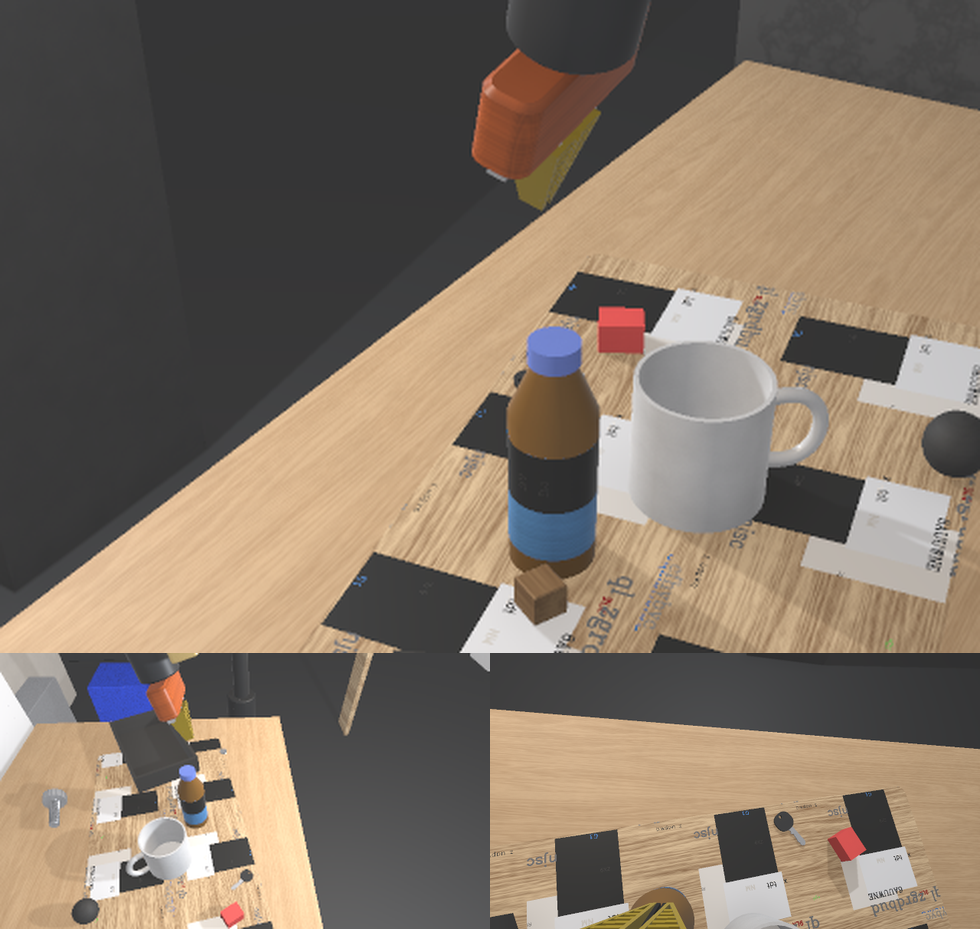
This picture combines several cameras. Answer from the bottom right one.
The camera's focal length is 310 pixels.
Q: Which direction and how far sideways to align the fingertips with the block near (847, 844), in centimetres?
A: Right 16.9 centimetres
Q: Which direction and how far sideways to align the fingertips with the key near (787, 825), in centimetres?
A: Right 9.8 centimetres
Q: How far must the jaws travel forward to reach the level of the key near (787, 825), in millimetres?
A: 262 millimetres
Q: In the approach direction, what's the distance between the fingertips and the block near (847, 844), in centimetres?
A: 24.8 centimetres
